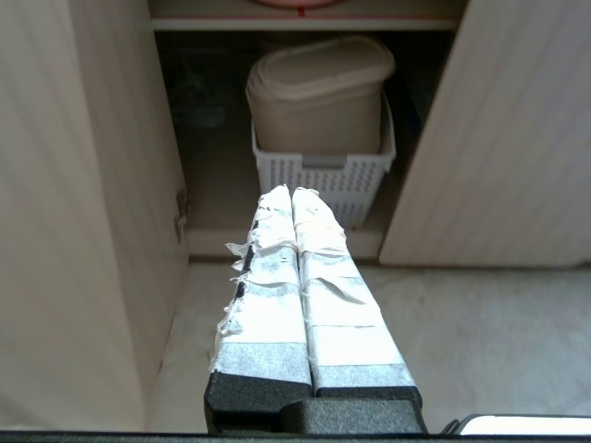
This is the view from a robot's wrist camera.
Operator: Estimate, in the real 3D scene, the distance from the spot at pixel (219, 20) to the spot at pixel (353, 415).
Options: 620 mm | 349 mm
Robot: 620 mm
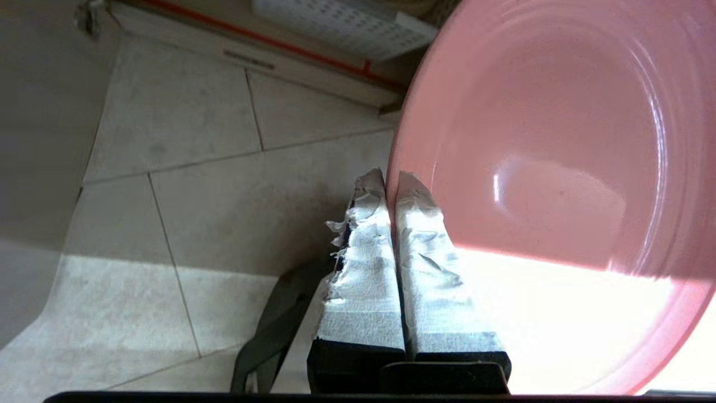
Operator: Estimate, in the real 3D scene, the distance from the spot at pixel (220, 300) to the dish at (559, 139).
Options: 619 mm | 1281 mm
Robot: 619 mm
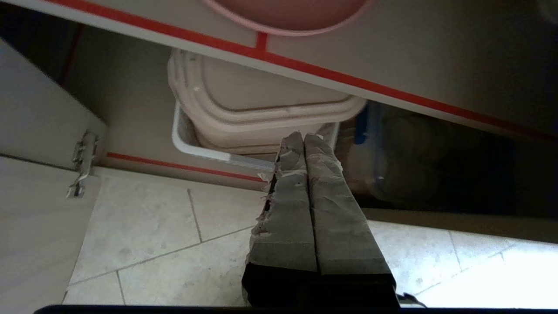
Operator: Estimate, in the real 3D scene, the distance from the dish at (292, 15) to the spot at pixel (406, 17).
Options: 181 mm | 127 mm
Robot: 127 mm
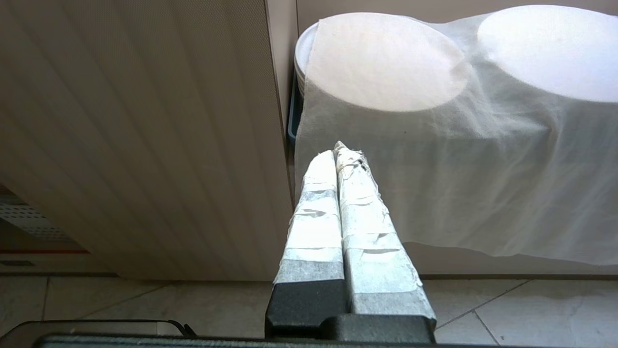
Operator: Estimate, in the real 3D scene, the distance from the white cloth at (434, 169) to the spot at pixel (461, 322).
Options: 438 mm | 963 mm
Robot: 438 mm
